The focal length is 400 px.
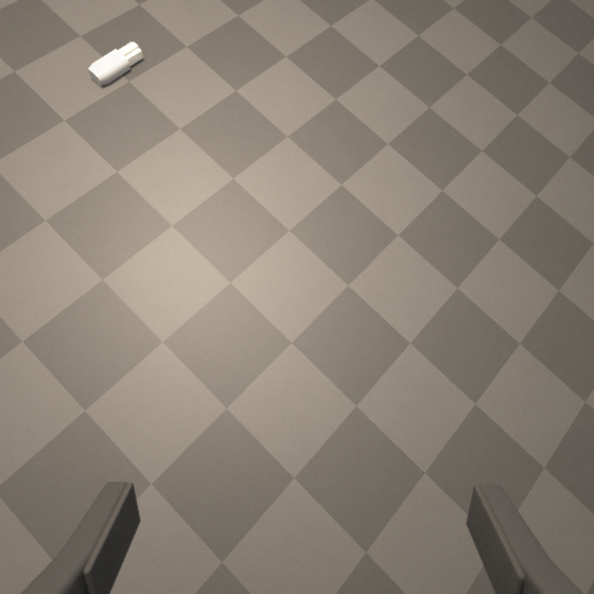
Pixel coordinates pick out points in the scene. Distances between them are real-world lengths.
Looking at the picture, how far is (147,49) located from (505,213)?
12.85 inches

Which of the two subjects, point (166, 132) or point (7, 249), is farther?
point (166, 132)

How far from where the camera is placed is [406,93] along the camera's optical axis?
1.181 ft

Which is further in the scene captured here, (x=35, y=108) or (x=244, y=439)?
(x=35, y=108)

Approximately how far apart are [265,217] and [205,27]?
0.629 ft

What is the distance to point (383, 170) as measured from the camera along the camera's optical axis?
33.1 cm

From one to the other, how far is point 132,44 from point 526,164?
0.344 m

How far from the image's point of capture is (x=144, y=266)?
0.279 metres

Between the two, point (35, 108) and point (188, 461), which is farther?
point (35, 108)

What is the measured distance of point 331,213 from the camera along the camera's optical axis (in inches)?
12.27

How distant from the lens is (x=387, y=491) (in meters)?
0.254

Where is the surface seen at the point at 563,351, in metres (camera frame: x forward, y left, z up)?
(0.301, -0.199, -0.041)

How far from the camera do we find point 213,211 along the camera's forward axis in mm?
299

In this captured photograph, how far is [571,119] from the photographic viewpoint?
1.239ft

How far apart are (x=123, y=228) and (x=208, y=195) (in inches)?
2.55

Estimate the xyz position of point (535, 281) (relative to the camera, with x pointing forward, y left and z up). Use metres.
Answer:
(0.317, -0.187, 0.012)

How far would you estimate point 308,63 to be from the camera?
0.356m

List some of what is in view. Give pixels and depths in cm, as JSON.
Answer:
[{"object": "plug", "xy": [115, 64], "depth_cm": 31.4}]
